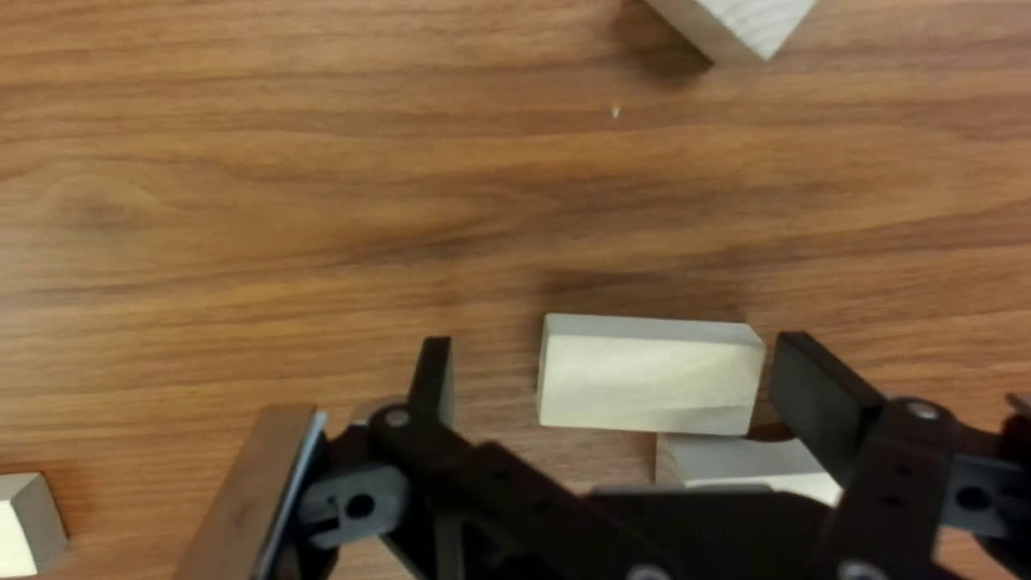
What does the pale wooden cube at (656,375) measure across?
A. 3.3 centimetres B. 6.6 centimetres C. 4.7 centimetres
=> A
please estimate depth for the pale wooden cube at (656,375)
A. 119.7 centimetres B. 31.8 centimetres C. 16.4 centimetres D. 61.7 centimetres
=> C
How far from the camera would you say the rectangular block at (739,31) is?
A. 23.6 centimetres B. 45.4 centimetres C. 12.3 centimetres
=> C
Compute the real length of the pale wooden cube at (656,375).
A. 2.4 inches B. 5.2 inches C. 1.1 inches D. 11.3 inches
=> A
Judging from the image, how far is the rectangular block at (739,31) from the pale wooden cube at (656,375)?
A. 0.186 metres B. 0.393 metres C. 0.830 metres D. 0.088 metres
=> D
